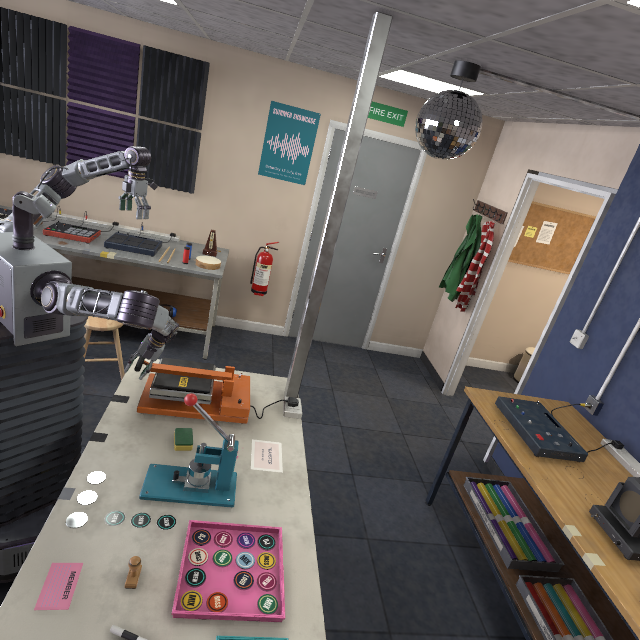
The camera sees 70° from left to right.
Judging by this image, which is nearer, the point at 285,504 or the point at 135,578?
the point at 135,578

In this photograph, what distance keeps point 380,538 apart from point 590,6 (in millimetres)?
2474

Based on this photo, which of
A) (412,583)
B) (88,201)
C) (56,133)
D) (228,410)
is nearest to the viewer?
(228,410)

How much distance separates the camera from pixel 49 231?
3.413m

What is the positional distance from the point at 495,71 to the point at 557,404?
1.817m

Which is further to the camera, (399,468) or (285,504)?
(399,468)

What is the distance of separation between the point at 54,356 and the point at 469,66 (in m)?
2.072

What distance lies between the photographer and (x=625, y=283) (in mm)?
2476

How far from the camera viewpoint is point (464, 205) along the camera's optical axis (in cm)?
427.2

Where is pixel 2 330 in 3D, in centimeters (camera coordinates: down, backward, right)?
(3.6, -156.3, -108.3)

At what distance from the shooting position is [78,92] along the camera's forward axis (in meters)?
3.553

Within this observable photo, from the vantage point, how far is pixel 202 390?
183.9 centimetres

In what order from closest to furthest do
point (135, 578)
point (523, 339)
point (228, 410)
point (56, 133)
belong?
point (135, 578) → point (228, 410) → point (56, 133) → point (523, 339)

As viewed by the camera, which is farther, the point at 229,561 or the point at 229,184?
the point at 229,184

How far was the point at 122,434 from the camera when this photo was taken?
5.579 ft

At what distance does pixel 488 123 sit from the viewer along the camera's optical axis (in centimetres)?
399.1

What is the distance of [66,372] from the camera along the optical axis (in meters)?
1.776

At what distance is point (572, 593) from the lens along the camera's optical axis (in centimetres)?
208.2

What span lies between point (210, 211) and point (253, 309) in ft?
3.310

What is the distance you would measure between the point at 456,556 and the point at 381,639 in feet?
2.378

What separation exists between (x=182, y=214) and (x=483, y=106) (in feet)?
8.489

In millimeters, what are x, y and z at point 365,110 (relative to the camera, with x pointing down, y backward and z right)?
(-765, -1673, 166)

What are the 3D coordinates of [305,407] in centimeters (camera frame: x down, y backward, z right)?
(67.9, -356.0, -11.3)
